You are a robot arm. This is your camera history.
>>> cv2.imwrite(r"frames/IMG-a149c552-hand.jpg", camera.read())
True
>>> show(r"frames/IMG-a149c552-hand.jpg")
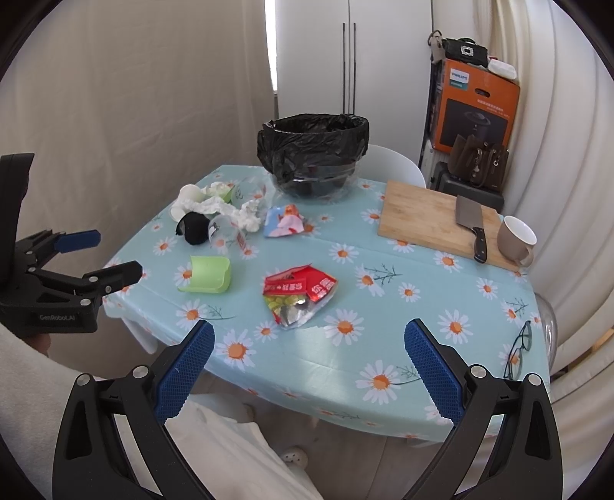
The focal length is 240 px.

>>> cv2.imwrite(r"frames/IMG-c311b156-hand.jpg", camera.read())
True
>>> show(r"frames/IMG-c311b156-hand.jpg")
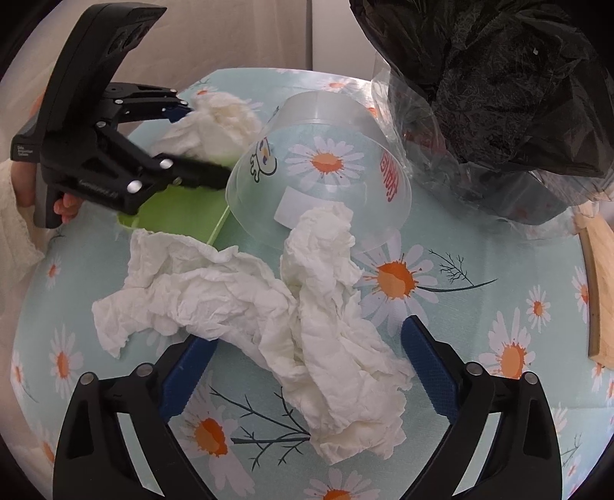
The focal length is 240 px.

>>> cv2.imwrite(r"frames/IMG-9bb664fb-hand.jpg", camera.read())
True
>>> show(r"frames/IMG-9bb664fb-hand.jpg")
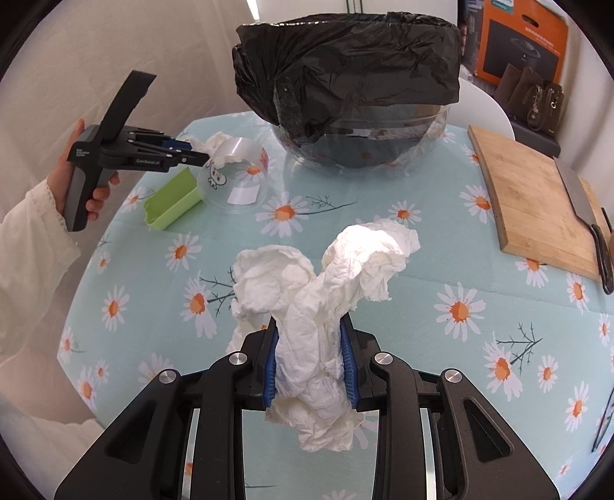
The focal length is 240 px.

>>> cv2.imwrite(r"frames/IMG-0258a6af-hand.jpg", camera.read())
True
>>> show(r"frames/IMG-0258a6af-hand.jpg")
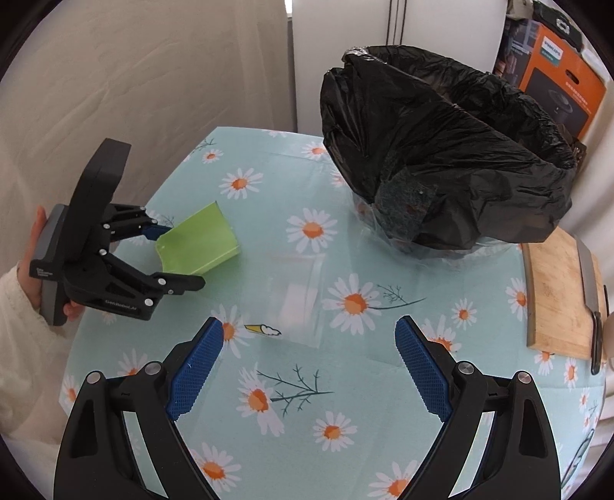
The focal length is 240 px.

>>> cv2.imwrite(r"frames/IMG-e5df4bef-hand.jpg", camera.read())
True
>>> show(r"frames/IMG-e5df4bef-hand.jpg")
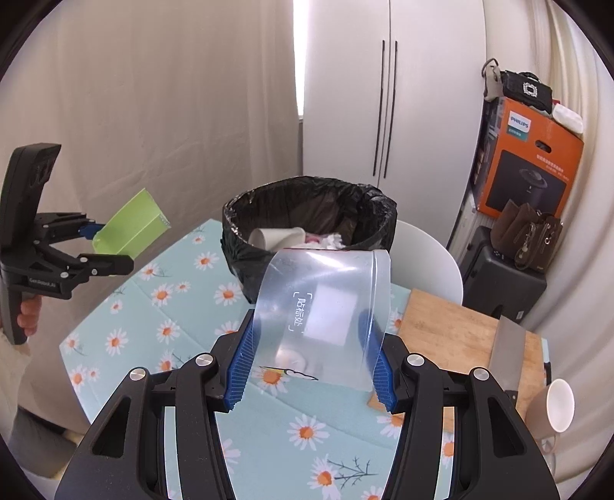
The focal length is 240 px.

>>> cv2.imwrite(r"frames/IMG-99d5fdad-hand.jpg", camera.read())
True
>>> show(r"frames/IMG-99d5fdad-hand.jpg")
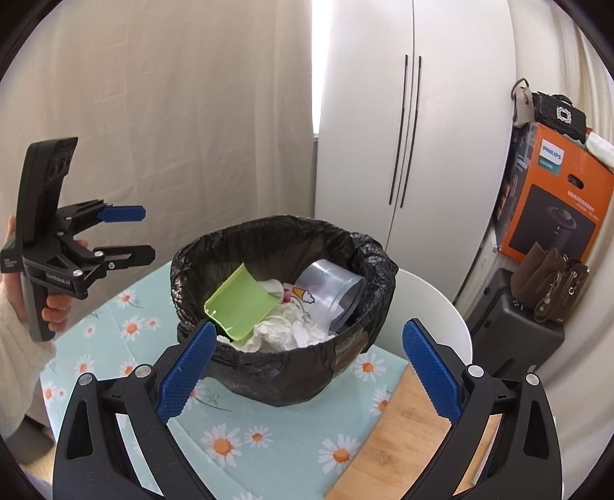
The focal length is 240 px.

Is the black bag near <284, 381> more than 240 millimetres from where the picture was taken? no
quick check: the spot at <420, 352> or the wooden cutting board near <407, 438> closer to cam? the spot at <420, 352>
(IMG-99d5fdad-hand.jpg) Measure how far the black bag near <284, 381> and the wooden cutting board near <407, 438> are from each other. 215 millimetres
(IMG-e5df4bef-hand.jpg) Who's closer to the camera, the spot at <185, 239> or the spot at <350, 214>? the spot at <350, 214>
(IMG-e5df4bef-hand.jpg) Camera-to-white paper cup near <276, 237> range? 410 millimetres
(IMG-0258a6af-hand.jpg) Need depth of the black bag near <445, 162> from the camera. 112 millimetres
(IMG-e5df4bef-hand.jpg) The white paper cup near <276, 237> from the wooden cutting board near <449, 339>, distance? 357 millimetres
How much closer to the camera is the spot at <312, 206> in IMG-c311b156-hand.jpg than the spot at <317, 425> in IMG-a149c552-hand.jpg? 627 millimetres
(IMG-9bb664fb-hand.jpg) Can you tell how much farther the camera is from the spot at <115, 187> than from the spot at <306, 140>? 259 millimetres
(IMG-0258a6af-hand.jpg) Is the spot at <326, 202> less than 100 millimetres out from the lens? no
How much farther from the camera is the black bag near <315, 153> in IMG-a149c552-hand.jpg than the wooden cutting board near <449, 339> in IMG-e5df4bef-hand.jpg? 106 millimetres
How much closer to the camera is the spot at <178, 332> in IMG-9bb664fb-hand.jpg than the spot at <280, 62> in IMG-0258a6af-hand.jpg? 640 millimetres
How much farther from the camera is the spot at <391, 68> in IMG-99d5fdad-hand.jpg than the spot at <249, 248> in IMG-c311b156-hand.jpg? 650 millimetres
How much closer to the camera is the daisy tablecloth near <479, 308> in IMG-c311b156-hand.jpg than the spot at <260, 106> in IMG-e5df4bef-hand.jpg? 815 millimetres
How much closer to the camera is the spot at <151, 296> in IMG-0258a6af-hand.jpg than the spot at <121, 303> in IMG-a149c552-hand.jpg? 223 millimetres
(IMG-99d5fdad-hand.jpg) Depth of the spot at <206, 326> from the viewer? 97 millimetres
